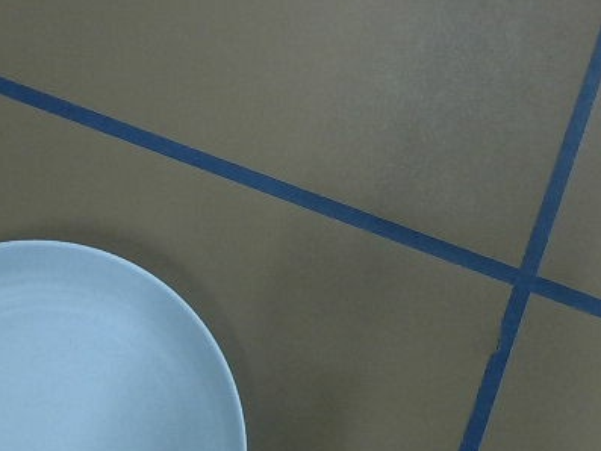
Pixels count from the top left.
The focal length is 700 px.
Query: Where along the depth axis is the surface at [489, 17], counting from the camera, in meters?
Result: about 0.440 m
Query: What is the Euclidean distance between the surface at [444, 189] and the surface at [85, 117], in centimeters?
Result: about 21.9 cm
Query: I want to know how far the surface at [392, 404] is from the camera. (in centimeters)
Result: about 38.3 cm
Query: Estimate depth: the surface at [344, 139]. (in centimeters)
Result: about 42.2 cm
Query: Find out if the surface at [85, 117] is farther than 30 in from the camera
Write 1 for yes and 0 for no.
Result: 0
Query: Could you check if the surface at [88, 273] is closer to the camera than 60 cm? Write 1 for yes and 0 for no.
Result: 1
